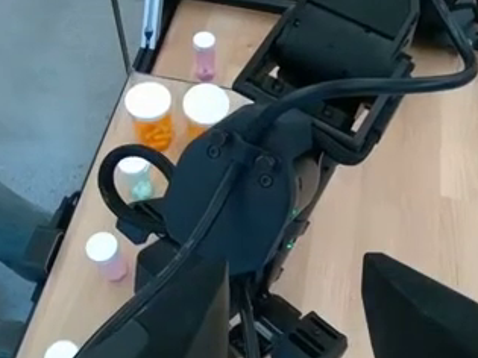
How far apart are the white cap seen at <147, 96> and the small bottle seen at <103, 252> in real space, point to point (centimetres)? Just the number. 16.6
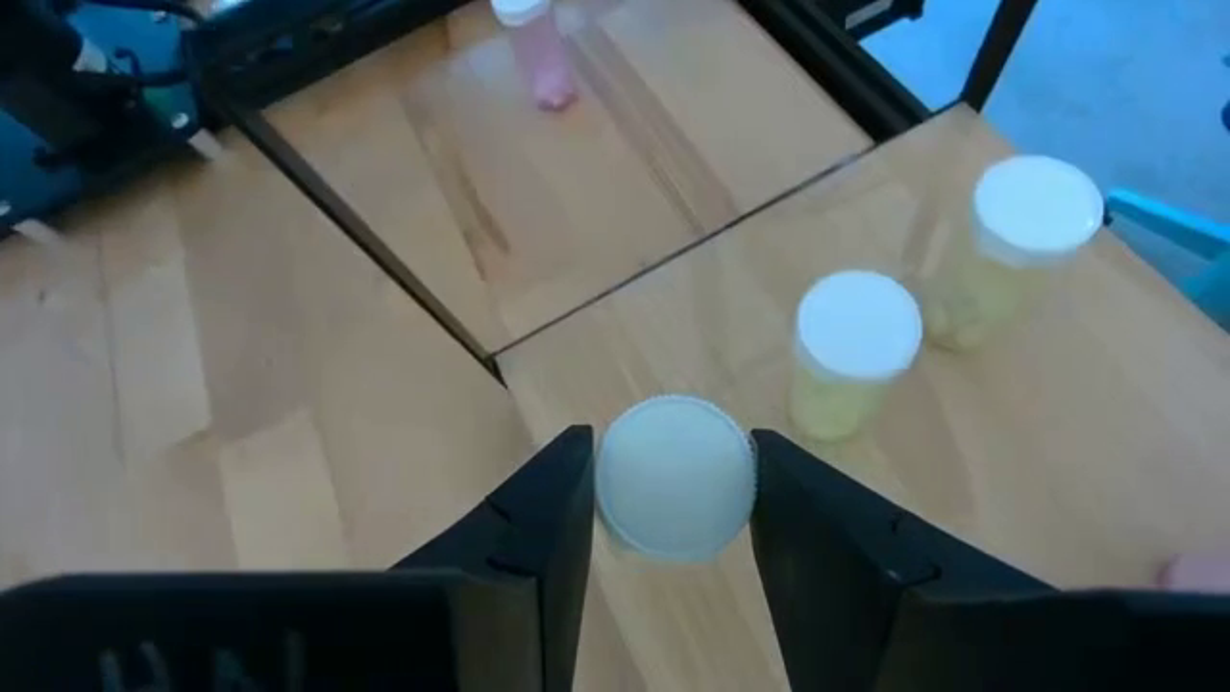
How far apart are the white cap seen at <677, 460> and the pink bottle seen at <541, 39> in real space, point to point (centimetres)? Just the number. 26.6
